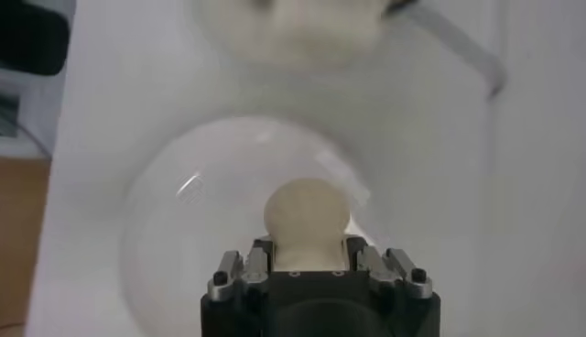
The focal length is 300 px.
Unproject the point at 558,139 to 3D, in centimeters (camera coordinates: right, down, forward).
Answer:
(40.2, -5.3, 45.7)

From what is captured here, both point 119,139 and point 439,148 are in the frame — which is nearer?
point 119,139

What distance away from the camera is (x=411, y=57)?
417 mm

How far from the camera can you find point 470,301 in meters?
0.435

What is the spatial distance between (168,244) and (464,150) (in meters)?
0.417

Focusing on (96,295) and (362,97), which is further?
(362,97)

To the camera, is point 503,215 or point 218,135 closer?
point 218,135

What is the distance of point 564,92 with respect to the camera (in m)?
0.465

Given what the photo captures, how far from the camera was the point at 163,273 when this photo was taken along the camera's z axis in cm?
34.2

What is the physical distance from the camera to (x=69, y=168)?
326 millimetres

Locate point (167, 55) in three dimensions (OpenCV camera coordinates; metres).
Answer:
(-0.150, -0.138, 0.350)

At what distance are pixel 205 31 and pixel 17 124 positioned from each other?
0.725 meters

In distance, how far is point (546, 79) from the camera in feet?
1.508

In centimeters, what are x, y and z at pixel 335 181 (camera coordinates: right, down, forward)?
(5.1, 1.0, 38.5)

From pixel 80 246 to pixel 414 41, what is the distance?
0.490m

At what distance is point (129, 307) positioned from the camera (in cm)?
33.5

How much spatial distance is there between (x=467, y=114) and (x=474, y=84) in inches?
1.86

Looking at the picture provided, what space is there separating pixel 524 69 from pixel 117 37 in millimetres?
564

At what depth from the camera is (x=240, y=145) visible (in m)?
0.361

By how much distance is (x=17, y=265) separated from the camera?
3.137 ft

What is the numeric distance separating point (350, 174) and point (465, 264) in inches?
8.76
